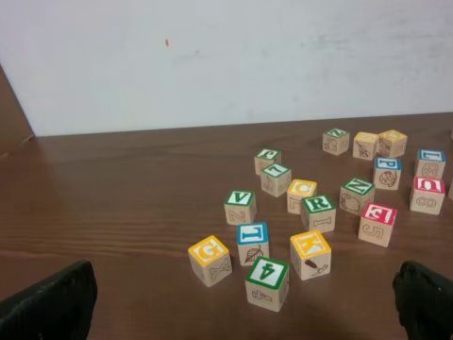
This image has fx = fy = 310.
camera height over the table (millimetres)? 244
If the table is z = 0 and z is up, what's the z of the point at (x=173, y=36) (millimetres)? 175
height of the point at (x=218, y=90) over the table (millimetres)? 70
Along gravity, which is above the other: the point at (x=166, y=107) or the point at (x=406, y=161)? point at (x=166, y=107)
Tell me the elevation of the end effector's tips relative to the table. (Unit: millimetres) 166
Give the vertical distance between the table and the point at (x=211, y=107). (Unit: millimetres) 38
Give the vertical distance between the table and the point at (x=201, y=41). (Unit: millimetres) 162
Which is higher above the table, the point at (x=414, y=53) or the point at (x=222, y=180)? point at (x=414, y=53)
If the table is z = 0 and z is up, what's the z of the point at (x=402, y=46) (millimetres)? 126
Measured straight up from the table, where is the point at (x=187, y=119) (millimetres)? 16
